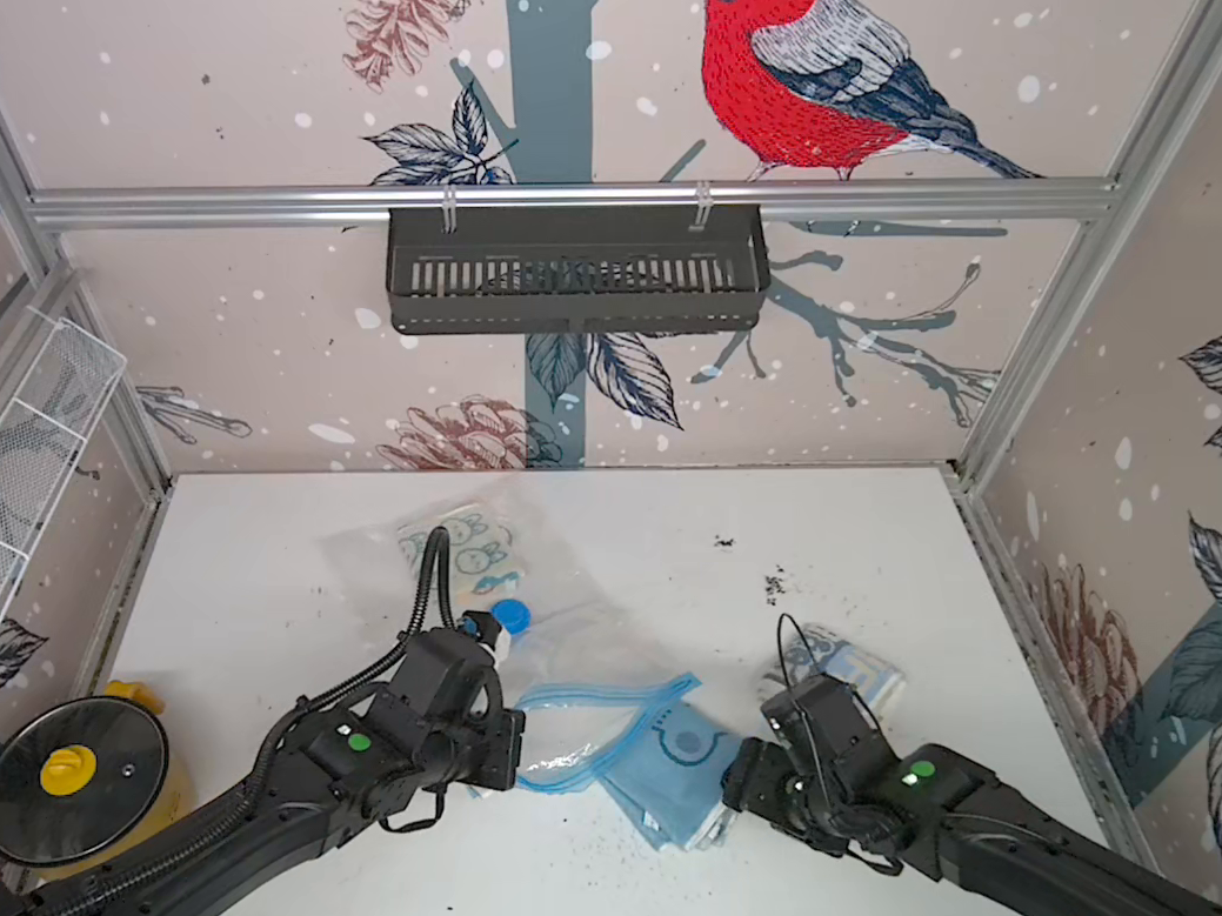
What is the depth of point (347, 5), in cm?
82.4
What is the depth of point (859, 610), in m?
1.08
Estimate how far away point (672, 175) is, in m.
0.95
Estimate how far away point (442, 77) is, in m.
0.88
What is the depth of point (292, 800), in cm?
53.6
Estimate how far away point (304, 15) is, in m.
0.83
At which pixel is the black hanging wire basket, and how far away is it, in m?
(451, 269), 0.954 m
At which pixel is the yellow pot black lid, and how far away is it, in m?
(74, 775), 0.791 m
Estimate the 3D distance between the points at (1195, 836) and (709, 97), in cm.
89.7
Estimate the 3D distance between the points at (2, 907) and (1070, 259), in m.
1.19
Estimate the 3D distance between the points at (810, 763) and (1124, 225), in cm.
74.8
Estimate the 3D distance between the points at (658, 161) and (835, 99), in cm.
18.9
